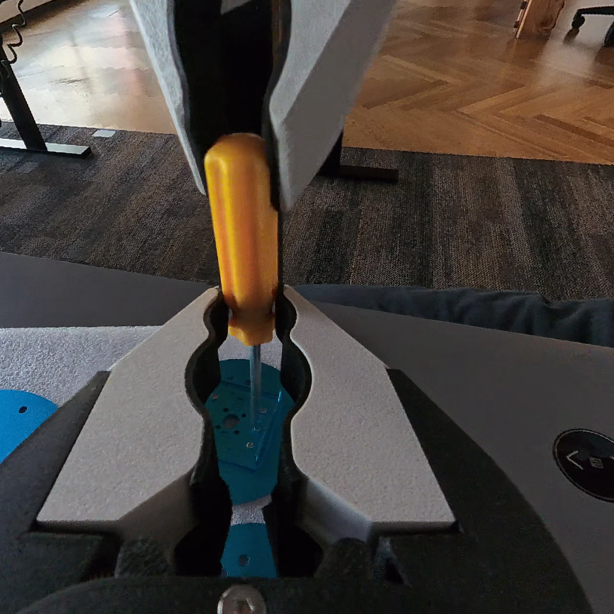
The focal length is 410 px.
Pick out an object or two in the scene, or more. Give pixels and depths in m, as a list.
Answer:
- worktop (477,374): 0.238 m
- small blue plate (245,421): 0.202 m
- screwdriver (245,233): 0.106 m

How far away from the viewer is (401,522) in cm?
6.4

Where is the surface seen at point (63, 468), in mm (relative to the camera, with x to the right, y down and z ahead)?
(-44, 29, 65)

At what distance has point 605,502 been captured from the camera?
0.193 meters

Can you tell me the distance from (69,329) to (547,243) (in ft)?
5.186

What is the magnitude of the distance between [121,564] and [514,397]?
0.725 ft

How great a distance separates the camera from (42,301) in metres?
0.262

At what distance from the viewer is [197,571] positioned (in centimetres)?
15.4

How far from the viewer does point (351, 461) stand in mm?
74

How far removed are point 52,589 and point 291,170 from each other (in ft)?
0.292

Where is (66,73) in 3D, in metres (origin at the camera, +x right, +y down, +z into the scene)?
(-1.649, -1.577, 2.640)

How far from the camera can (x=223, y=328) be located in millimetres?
128

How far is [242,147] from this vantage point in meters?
0.094

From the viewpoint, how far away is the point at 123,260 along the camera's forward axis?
1352 mm
